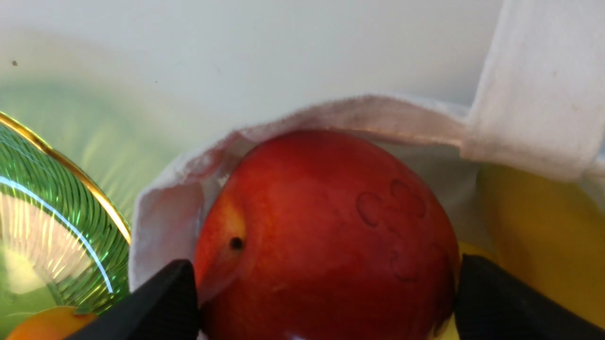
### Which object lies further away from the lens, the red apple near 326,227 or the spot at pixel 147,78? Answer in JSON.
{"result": "spot at pixel 147,78"}

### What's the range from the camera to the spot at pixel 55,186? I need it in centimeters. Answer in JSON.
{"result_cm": 19.8}

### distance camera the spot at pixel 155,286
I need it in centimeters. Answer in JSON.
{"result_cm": 9.3}

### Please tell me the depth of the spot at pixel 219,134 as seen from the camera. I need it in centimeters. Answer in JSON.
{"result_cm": 19.0}

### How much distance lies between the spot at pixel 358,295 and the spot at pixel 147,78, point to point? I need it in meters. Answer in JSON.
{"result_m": 0.141}

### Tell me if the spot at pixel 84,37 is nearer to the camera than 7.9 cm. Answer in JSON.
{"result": false}

